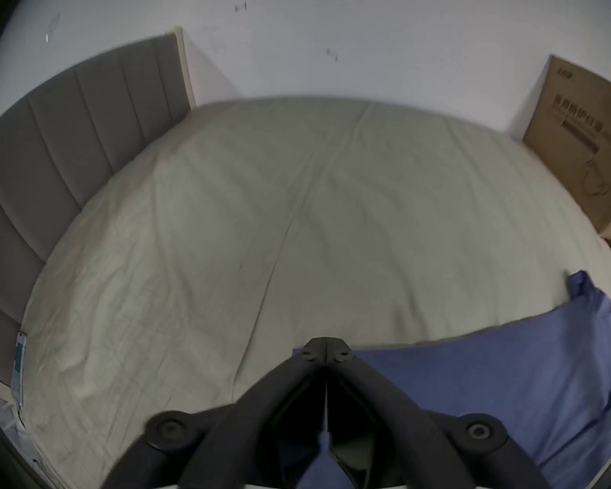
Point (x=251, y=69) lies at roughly 26.1 in from the camera.
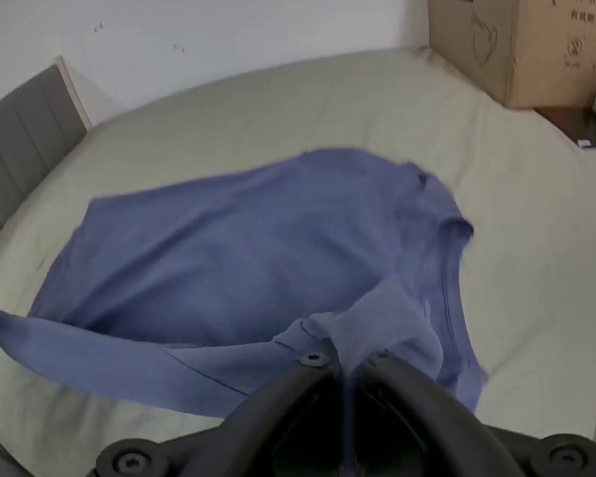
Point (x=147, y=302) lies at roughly 13.1 in from the camera.
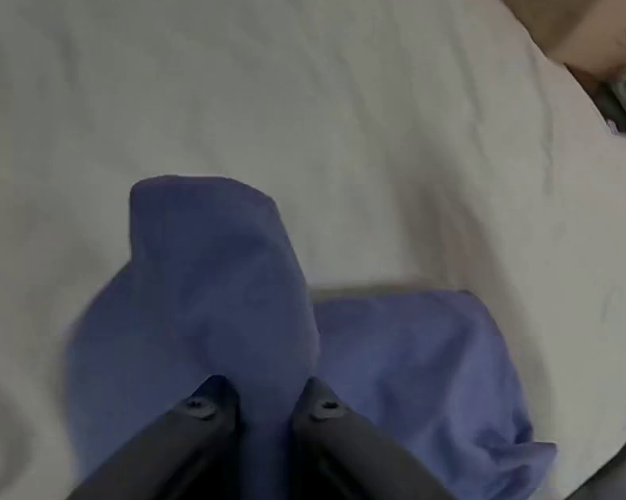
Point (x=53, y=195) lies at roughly 10.4 in from the camera.
